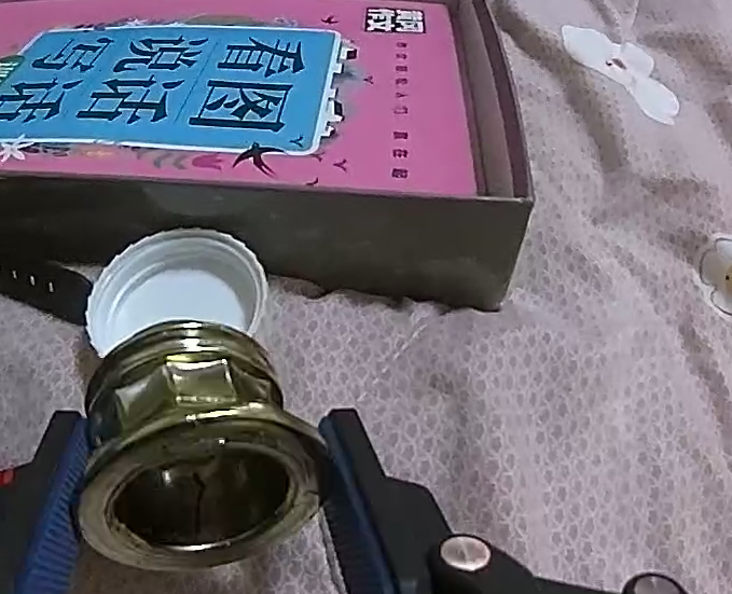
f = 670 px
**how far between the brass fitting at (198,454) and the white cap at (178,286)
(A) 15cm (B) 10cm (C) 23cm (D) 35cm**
B

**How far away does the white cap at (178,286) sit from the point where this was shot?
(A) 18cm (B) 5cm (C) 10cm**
A

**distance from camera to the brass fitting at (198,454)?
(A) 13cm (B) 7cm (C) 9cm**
C

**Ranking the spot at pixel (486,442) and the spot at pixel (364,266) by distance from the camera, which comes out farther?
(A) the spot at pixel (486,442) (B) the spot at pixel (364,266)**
B

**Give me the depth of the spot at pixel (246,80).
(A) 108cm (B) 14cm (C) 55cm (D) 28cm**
D

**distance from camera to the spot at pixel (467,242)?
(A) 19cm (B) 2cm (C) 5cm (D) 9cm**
A

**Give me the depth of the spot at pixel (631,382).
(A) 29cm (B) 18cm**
B

